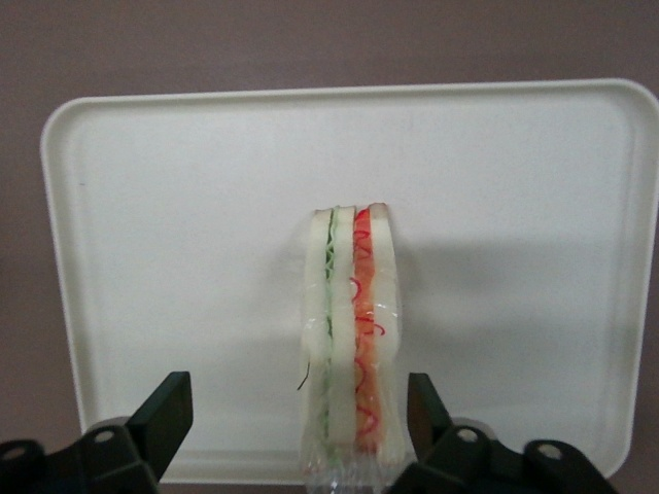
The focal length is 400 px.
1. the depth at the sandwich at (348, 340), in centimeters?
20.0
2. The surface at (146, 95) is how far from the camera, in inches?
9.9
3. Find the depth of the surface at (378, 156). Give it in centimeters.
24.9
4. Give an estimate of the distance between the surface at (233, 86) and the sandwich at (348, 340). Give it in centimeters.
16.9
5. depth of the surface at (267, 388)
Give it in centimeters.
27.9
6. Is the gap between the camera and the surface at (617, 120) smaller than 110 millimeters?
no
